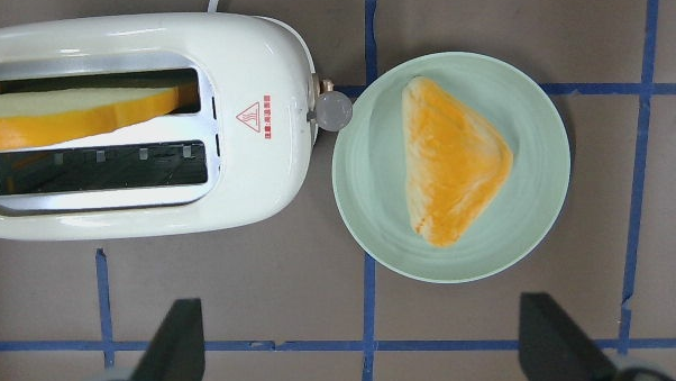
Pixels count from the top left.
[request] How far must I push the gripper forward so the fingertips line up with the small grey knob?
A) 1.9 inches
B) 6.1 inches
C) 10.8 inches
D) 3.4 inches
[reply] B) 6.1 inches
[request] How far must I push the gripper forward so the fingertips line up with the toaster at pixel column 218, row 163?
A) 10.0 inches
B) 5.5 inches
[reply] B) 5.5 inches
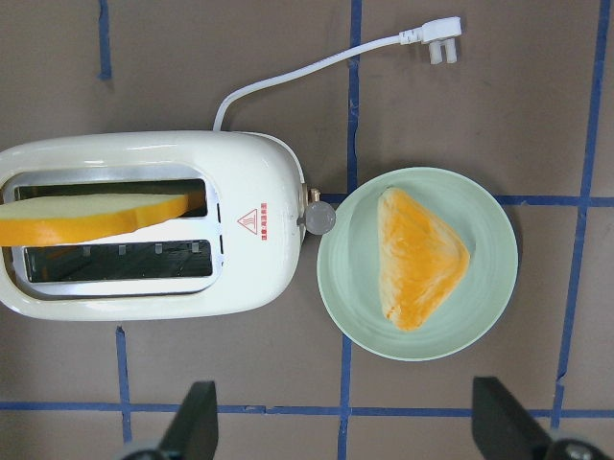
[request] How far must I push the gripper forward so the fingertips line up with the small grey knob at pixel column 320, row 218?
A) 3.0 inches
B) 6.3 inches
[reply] B) 6.3 inches
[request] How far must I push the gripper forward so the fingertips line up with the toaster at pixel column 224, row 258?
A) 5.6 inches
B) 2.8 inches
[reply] A) 5.6 inches
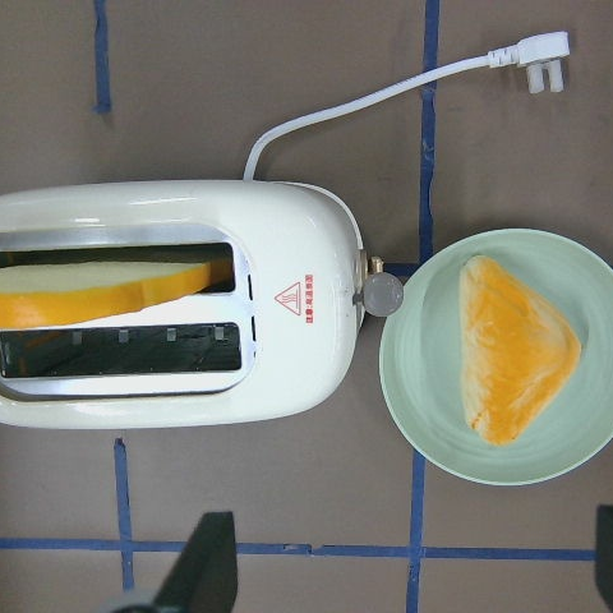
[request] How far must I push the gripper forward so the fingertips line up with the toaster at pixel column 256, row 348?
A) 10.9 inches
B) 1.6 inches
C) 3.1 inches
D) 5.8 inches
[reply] D) 5.8 inches
